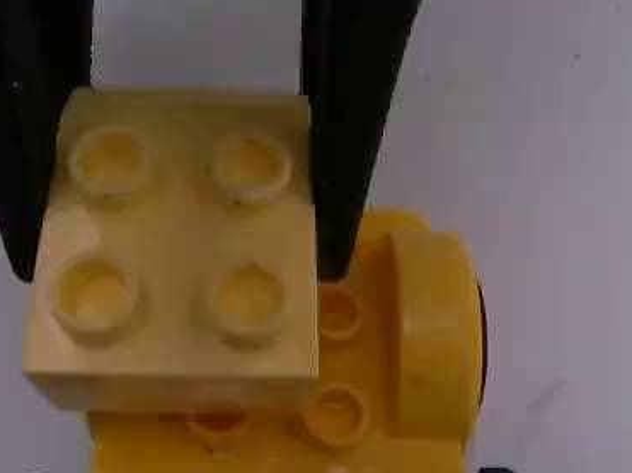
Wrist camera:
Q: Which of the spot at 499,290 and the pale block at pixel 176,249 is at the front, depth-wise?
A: I'd say the pale block at pixel 176,249.
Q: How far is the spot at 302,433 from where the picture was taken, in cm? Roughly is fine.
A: Close to 9 cm.
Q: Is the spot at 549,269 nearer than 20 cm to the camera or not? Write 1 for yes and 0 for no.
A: 1
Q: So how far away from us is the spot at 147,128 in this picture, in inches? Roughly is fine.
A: I'd estimate 3 in.
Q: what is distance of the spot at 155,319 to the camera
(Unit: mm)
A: The camera is 72 mm from the spot at 155,319.
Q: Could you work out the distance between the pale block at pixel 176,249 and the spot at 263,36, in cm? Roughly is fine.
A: Around 11 cm.
